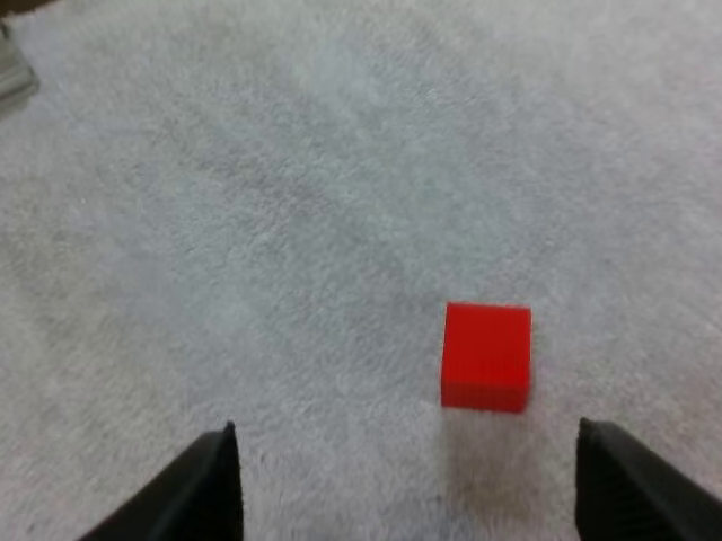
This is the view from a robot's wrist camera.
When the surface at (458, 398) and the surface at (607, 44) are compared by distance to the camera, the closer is the surface at (458, 398).
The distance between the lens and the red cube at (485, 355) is 29.9 cm.
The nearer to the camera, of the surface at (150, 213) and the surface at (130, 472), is the surface at (130, 472).
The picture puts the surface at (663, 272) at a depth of 36.0 cm.
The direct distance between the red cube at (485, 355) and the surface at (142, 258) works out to 19.7 cm.
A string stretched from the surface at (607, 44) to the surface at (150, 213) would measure 29.9 cm.
